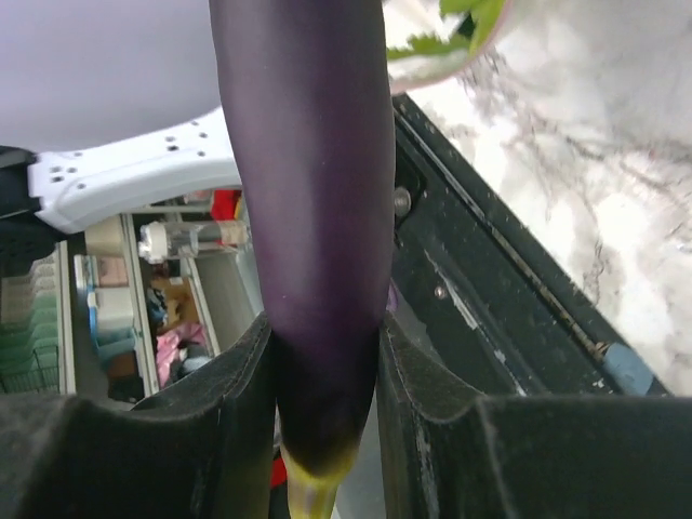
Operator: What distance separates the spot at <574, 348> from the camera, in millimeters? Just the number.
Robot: 297
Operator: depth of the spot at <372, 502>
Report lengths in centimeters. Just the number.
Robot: 43.1
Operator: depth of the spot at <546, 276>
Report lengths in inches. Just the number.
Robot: 12.2
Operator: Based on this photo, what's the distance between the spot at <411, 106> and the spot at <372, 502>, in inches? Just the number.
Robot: 15.8
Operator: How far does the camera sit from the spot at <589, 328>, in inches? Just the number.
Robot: 11.3
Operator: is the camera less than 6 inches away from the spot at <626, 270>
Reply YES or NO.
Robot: NO
